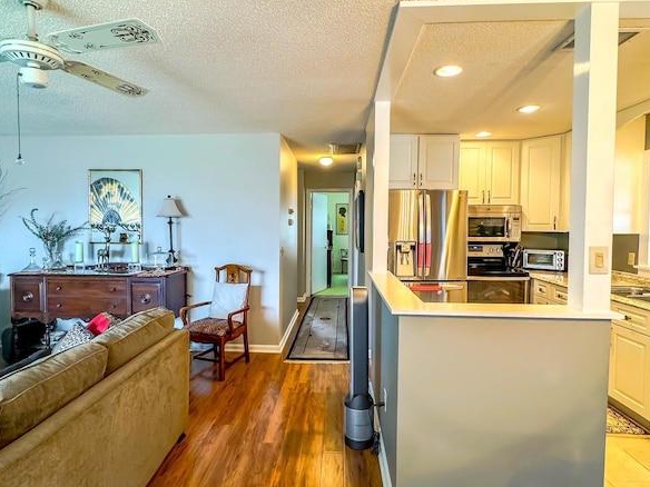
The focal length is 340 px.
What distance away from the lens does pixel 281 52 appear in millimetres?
1894

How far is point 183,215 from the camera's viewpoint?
3.76 metres

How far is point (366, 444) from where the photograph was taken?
213 centimetres

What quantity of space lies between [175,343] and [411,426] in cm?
142

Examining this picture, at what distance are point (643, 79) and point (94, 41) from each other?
3.25m

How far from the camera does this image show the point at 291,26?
1.64 m

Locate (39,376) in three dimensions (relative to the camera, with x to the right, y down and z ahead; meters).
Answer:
(-1.02, 0.47, 1.22)

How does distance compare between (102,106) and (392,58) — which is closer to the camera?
(392,58)

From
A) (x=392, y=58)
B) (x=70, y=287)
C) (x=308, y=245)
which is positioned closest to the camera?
(x=392, y=58)

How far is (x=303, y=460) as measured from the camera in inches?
80.2

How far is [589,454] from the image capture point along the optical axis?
1455 mm

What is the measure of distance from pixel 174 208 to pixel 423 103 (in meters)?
2.66

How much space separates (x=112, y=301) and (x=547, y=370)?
3.45 meters

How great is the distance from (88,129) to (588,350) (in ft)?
14.6

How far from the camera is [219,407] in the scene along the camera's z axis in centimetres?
262

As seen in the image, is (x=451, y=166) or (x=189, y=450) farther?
(x=451, y=166)

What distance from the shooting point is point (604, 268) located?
1437mm

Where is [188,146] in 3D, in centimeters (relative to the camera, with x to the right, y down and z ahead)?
(-150, -108, 373)

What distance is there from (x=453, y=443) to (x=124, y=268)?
11.2 ft

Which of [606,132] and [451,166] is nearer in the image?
[606,132]

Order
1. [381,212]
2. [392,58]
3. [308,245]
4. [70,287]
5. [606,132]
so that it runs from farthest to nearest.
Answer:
[308,245] > [70,287] > [381,212] > [392,58] > [606,132]

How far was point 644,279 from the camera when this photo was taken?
2.81 meters

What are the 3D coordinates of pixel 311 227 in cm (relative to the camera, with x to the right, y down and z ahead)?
(-26, -31, 641)
